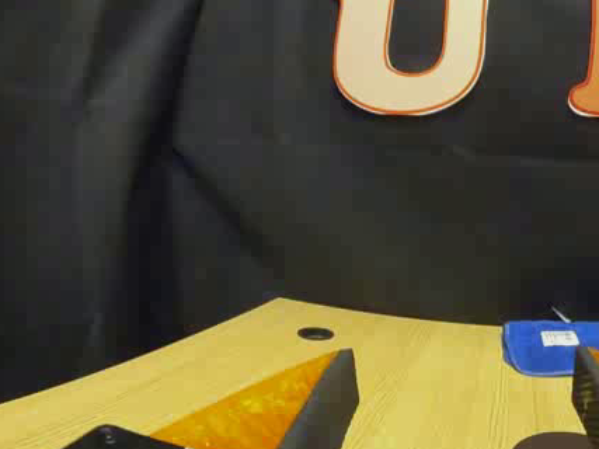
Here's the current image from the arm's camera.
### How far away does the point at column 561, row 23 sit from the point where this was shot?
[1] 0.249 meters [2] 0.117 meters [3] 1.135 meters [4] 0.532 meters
[4] 0.532 meters

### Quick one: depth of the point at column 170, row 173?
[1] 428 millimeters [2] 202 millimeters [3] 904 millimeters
[3] 904 millimeters

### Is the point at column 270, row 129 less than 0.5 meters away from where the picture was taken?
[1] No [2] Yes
[1] No

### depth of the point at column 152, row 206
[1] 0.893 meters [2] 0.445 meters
[1] 0.893 meters

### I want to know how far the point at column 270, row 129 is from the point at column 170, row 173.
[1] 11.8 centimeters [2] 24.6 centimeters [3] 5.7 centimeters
[2] 24.6 centimeters

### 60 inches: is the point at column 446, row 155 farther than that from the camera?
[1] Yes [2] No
[2] No

